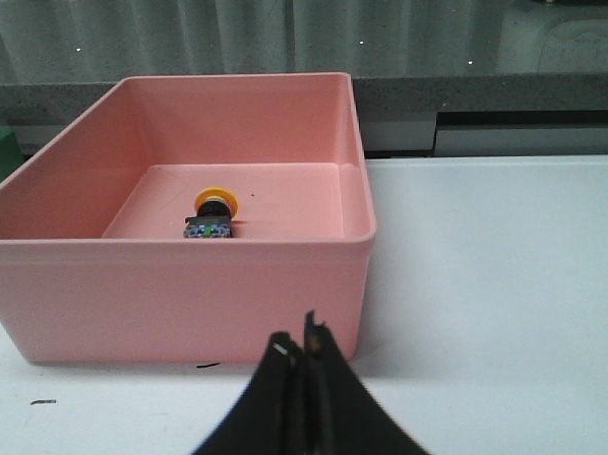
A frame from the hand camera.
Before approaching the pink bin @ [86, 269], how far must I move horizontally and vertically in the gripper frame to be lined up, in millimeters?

117 millimeters to the left and 45 millimeters down

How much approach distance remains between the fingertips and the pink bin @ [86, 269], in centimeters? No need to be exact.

Approximately 15 centimeters

